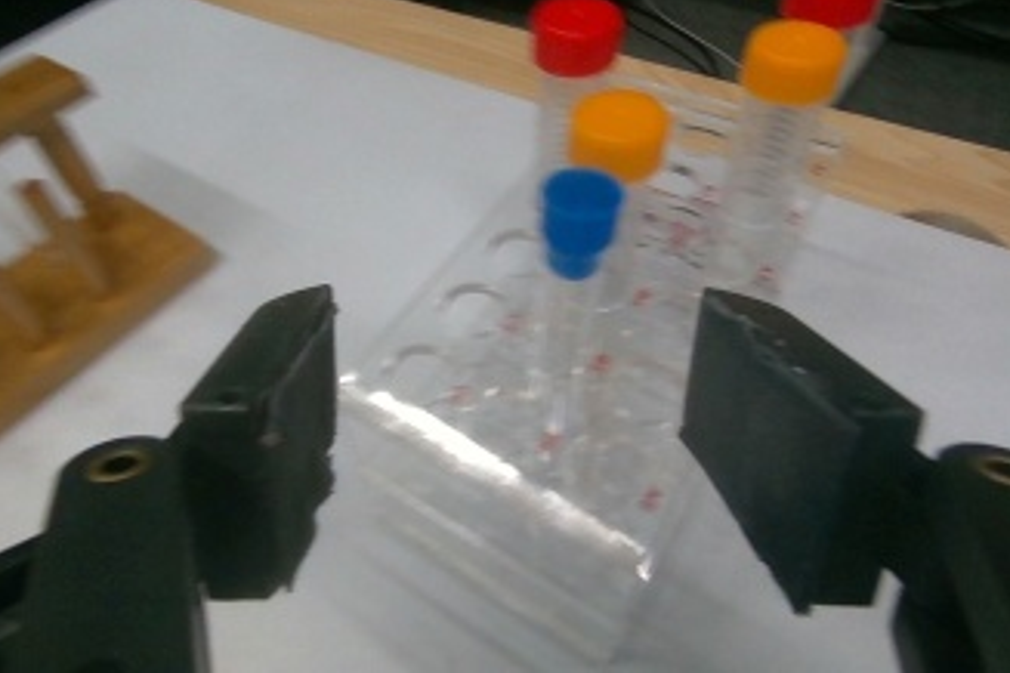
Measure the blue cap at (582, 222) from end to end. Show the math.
Actual size ≈ 2.2 cm
Edges: (582, 168), (582, 276)
Size in pixels = 276 - 168 = 108 px
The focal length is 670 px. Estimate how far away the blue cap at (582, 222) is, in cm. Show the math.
Distance from the camera = focal length · actual size / size in pixels = 670 · 2.2 / 108 = 13.6 cm
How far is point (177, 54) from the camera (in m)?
0.431
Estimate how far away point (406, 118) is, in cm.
36.0
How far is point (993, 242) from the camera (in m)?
0.291
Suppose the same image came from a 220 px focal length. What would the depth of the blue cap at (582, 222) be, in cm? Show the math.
Distance from the camera = focal length · actual size / size in pixels = 220 · 2.2 / 108 = 4.5 cm
